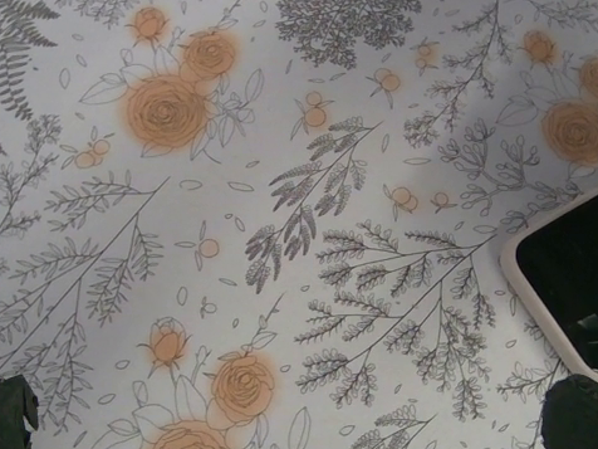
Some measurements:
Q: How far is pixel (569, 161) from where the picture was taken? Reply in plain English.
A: Estimated at 29.1 centimeters.
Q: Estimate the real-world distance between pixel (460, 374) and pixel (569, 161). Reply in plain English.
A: Somewhere around 12.9 centimeters.
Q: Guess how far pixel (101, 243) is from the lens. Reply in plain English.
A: It's roughly 25.4 centimeters from the lens.
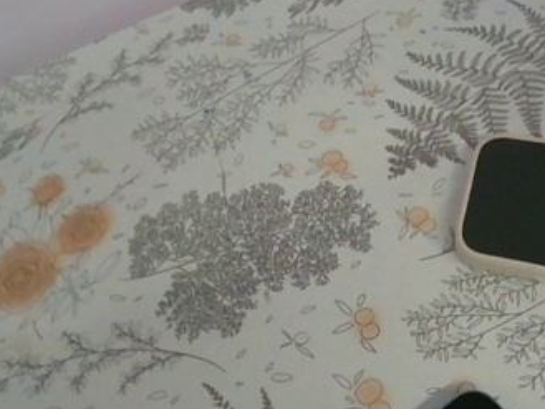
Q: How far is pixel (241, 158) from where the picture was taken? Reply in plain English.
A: Estimated at 40.5 centimeters.
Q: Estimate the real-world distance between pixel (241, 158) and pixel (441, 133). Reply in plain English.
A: Somewhere around 11.1 centimeters.
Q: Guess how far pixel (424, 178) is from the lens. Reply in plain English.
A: It's roughly 37.3 centimeters from the lens.
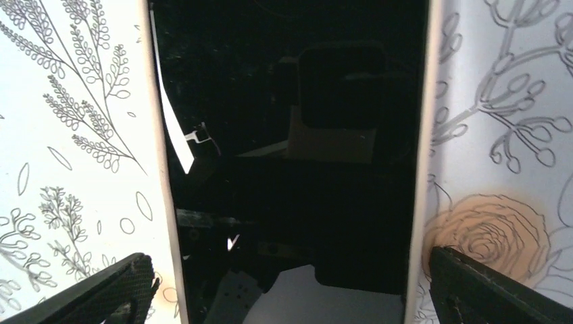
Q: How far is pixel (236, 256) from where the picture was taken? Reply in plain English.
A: Estimated at 10.0 centimeters.
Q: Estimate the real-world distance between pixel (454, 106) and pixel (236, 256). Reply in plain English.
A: Somewhere around 8.4 centimeters.
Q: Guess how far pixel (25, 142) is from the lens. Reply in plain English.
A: It's roughly 10.2 centimeters from the lens.
